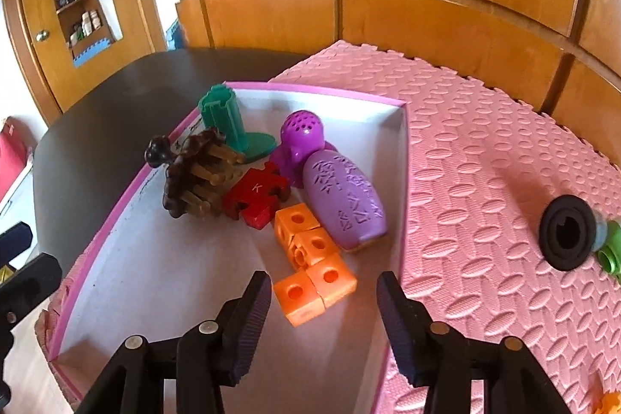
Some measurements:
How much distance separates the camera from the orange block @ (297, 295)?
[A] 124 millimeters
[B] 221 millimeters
A

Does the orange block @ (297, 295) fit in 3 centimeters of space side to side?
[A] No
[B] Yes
B

